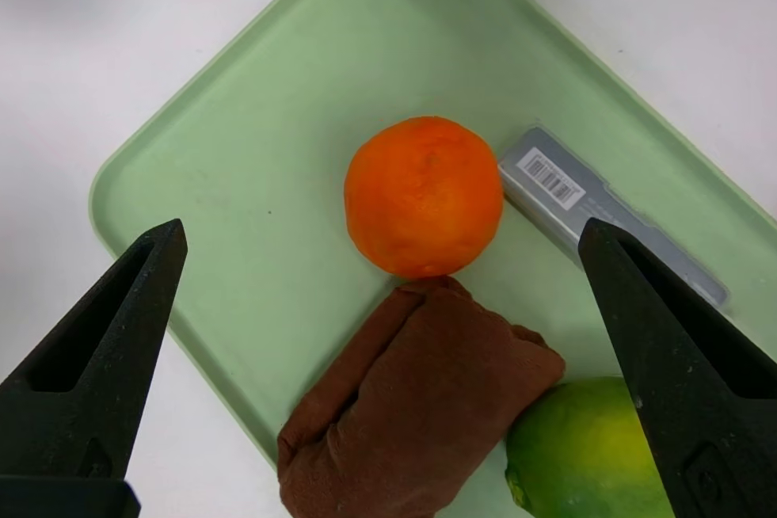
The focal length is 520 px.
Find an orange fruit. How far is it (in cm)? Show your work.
Position in the image: (422, 185)
Edge pixels: (411, 119), (435, 274)
Size in the image = √((435 − 411)² + (274 − 119)²) = 157 px
True size ≈ 6.9 cm
Distance from the camera = focal length × true size ÷ size in the image = 520 × 6.9 ÷ 157 = 22.9 cm
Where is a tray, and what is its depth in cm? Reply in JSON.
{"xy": [386, 45], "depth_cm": 29.5}
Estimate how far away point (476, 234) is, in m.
0.22
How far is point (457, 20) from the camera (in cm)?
28.9
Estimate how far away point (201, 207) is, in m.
0.30
